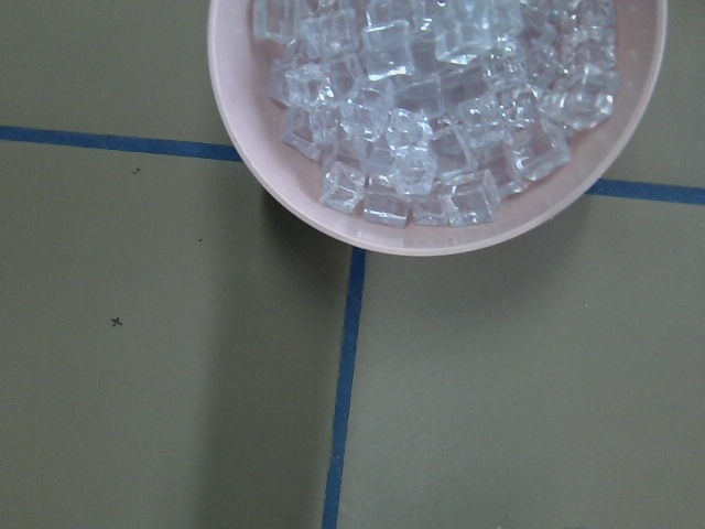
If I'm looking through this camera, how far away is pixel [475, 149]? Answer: About 26.5 centimeters
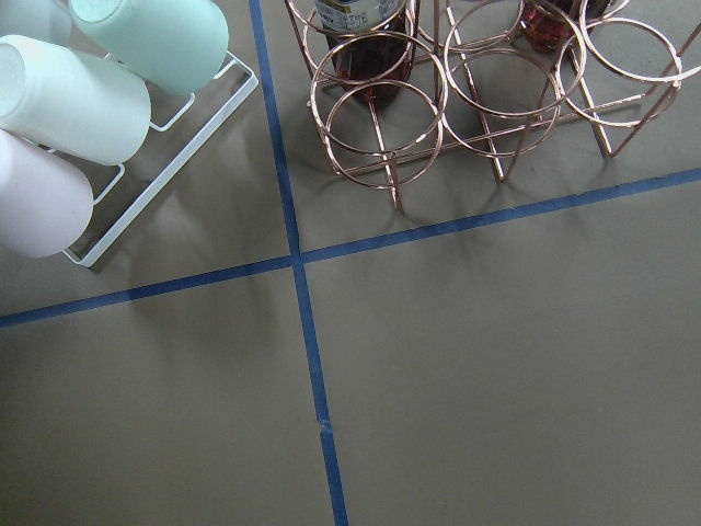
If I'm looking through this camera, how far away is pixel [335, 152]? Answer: About 44.2 centimeters
